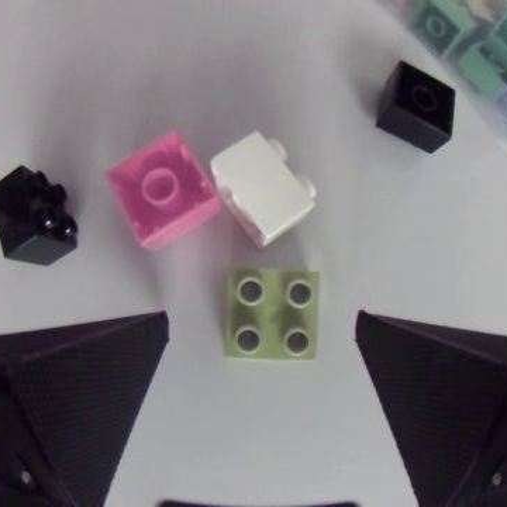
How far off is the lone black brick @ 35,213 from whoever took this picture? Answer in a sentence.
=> I'd estimate 3.6 in.
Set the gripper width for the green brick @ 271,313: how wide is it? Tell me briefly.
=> 1.2 in, roughly.
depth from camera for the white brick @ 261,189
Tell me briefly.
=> 3.9 in from the camera.
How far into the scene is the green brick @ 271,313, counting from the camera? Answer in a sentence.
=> I'd say 4.1 in.
